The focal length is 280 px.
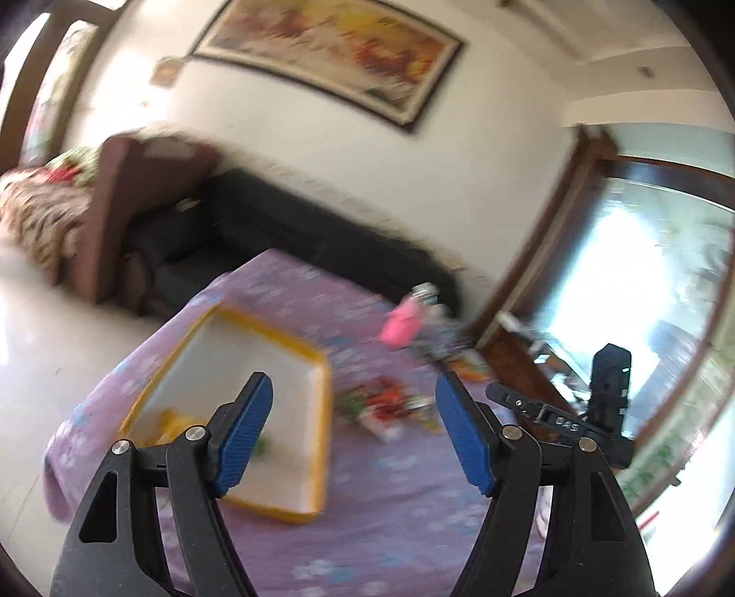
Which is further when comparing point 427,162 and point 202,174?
point 427,162

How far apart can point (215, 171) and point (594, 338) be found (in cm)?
309.0

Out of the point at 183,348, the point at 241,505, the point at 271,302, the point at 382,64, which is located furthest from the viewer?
the point at 382,64

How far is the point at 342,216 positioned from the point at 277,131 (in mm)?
785

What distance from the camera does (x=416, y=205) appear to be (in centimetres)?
189.3

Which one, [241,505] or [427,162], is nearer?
[241,505]

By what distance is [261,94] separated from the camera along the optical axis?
153.1 centimetres

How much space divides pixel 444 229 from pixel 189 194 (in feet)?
5.815

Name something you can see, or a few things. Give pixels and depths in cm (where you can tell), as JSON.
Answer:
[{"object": "green packet", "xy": [263, 447]}, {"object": "tray", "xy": [324, 368], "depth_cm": 49.4}, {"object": "yellow packet", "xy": [170, 423], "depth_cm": 25.0}]

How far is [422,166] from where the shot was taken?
5.832 ft

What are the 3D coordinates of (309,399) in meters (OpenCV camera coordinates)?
(-0.074, 0.162, 0.446)

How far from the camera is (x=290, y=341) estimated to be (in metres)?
0.502

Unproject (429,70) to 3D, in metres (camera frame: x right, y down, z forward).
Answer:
(0.538, -1.636, 1.462)

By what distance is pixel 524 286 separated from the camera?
65.22 inches

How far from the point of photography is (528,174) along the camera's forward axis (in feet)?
5.687

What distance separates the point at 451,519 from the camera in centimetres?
33.1

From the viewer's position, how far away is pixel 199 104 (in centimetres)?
150.8

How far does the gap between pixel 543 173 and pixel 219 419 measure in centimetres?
248.4
